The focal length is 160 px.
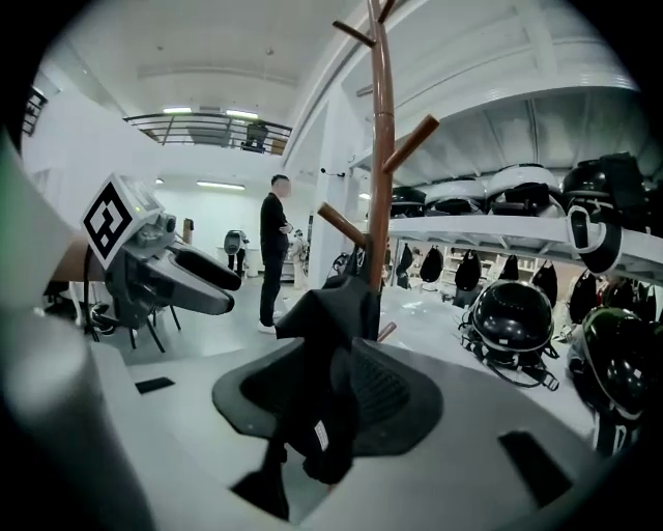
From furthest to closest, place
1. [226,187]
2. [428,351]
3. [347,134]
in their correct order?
[226,187], [347,134], [428,351]

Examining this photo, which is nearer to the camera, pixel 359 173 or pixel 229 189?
pixel 359 173

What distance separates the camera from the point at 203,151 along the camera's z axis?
263.9 cm

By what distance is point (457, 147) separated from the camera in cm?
54.7

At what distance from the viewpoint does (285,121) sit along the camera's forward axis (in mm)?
3104

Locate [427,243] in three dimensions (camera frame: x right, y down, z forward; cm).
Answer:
(71.8, -14.8, 106.1)

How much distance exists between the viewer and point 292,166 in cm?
281.7

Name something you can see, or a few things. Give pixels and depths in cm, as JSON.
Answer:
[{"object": "pole", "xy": [384, 155], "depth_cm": 19.3}]

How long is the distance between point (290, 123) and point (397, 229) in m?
4.478

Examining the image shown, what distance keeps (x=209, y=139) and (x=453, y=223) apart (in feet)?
15.615

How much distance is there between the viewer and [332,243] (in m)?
1.012

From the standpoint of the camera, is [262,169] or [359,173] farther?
[262,169]

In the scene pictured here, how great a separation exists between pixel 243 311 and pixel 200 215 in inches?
122.54

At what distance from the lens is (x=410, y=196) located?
2.385 ft

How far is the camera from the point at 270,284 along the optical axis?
1.616 meters

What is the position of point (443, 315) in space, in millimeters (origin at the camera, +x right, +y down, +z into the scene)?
(596, 280, 702)

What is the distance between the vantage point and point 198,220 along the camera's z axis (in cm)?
323.7

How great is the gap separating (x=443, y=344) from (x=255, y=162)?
4507 millimetres
